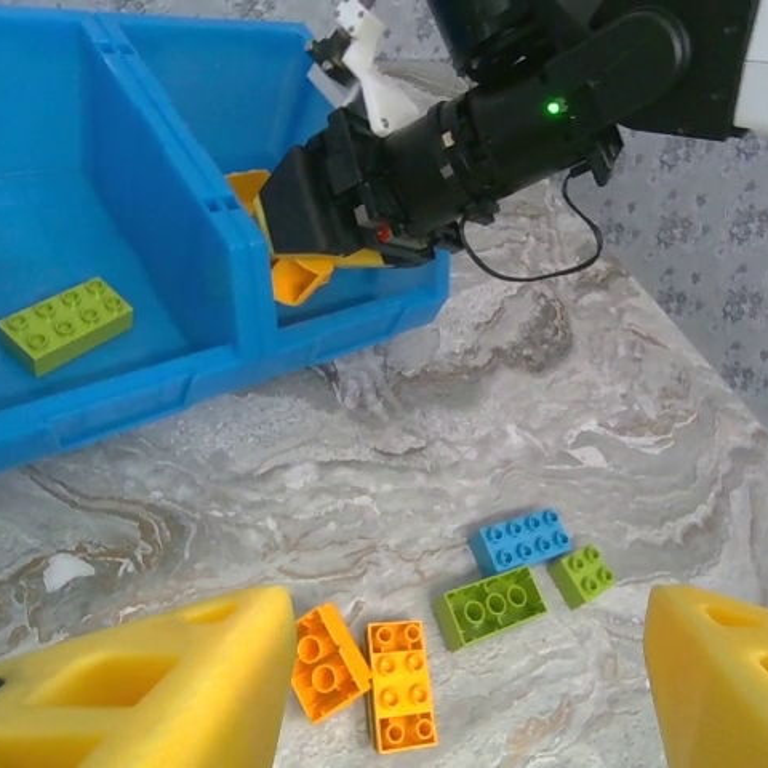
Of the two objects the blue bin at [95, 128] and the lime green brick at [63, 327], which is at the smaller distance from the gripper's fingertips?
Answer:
lime green brick
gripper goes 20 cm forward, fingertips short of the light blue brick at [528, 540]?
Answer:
yes
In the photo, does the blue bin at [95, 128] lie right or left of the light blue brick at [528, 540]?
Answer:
left
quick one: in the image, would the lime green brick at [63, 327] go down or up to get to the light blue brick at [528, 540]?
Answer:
down
